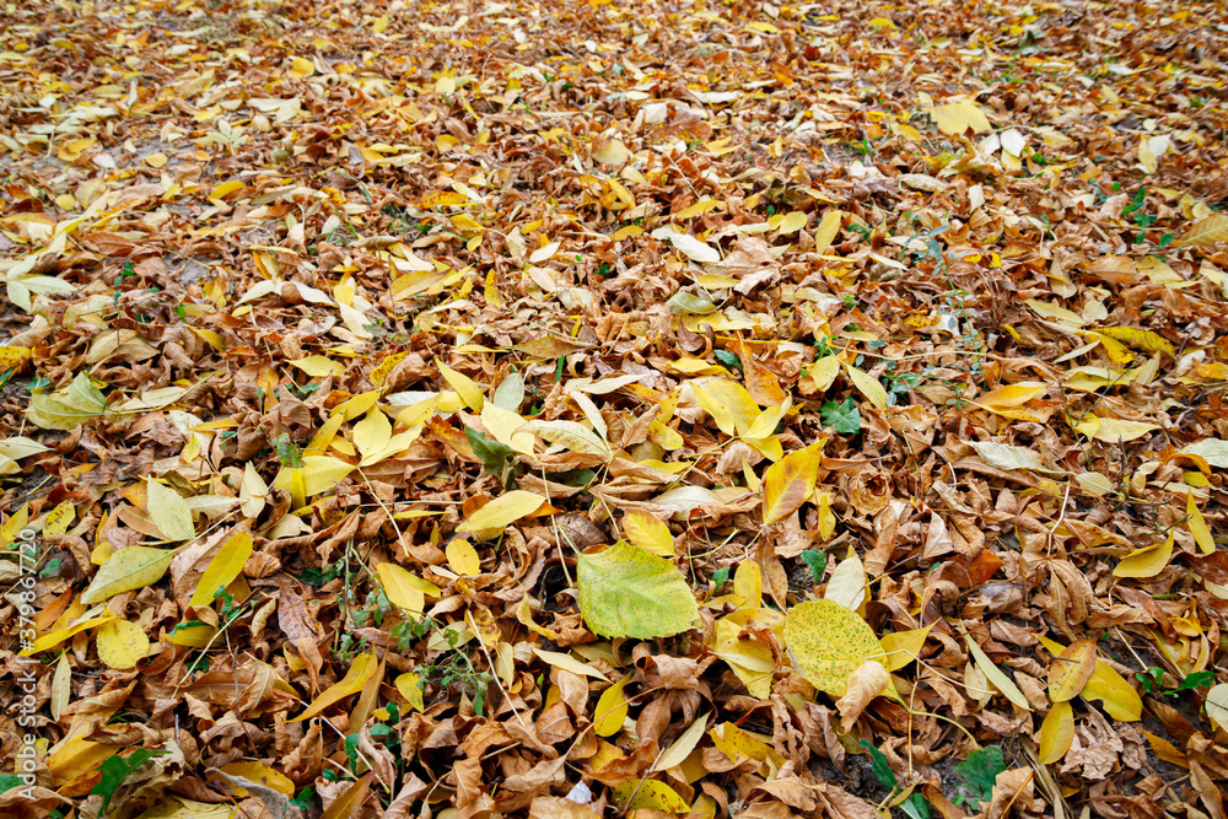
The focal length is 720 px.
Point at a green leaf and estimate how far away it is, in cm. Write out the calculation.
Position in the image: (634, 593)
Opposite edges: (576, 572), (698, 617)
Span in the image = √((698 - 576)² + (617 - 572)²) = 130 px
Real span ≈ 8.7 cm
Depth = focal length · real span / span in the image = 720 · 8.7 / 130 = 48.2 cm
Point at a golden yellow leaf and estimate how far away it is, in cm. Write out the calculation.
Position in the image: (828, 644)
Opposite edges: (790, 609), (856, 668)
Span in the image = √((856 - 790)² + (668 - 609)²) = 89 px
Real span ≈ 5.8 cm
Depth = focal length · real span / span in the image = 720 · 5.8 / 89 = 46.9 cm
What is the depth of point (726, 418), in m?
0.60
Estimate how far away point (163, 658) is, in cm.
47.9
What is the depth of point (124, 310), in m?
0.69
